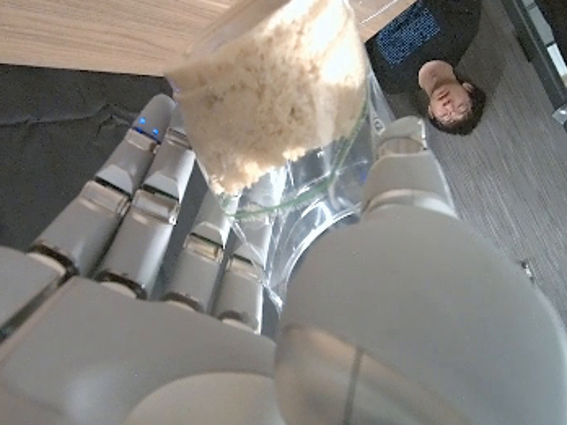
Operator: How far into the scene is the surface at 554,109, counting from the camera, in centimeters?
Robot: 183.1
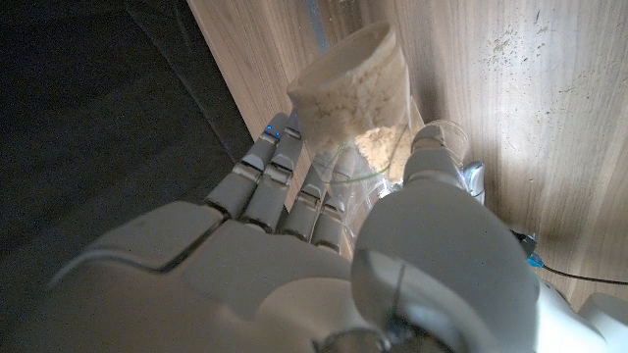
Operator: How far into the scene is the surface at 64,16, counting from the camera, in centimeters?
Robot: 31.8
